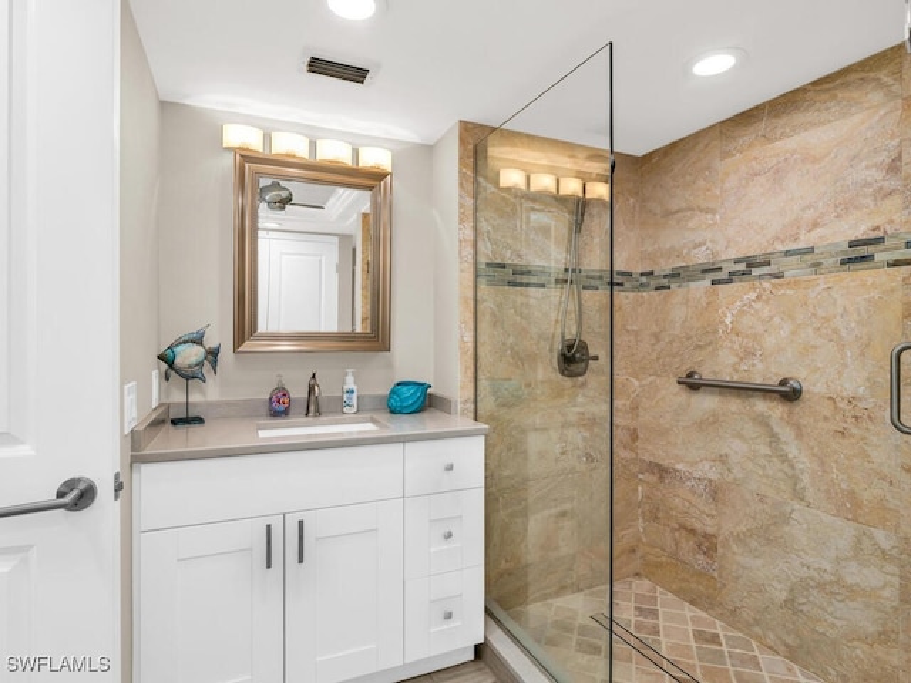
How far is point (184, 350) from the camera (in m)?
1.99
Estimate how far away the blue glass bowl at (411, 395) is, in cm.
231.4
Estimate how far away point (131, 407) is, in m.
1.46
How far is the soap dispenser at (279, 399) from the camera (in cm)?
218.8
